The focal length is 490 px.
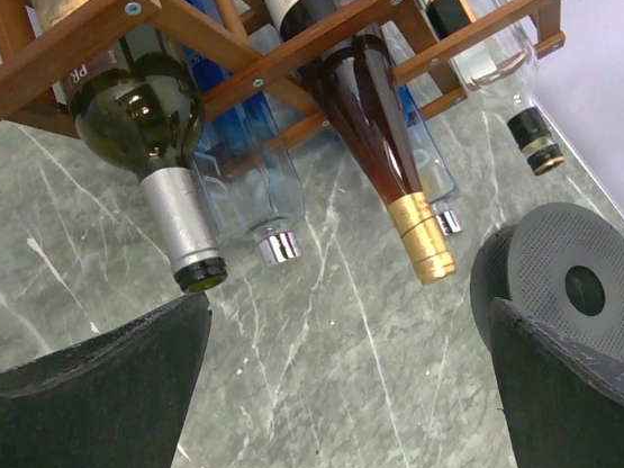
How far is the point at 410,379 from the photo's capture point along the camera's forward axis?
0.452 metres

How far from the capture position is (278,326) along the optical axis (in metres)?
0.436

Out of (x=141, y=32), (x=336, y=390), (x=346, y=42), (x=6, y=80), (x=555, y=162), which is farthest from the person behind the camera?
(x=336, y=390)

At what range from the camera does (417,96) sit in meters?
0.491

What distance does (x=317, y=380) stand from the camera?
0.428m

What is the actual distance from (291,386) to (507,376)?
0.320 metres

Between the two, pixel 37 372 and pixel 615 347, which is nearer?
pixel 37 372

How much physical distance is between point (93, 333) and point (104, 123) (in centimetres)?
18.4

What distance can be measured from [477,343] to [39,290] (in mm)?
397

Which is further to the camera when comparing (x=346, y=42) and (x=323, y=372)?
(x=323, y=372)

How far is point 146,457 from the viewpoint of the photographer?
11.1 cm

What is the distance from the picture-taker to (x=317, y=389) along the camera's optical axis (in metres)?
0.425

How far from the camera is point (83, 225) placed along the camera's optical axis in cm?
42.2

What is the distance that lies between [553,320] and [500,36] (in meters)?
0.265

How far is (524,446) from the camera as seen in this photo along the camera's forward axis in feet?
0.356

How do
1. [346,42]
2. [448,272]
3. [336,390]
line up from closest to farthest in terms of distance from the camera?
[448,272] < [346,42] < [336,390]

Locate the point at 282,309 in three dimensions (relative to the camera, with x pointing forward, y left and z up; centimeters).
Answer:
(44.2, 2.5, -6.9)

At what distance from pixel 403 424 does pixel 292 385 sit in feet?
0.360

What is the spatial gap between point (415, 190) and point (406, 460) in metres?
0.249

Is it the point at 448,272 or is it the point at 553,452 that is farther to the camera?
the point at 448,272

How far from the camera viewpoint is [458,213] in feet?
1.775

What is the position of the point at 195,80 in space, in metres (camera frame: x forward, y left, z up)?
(0.311, 0.070, 0.094)

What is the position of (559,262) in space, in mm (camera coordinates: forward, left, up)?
(472, -255, -29)
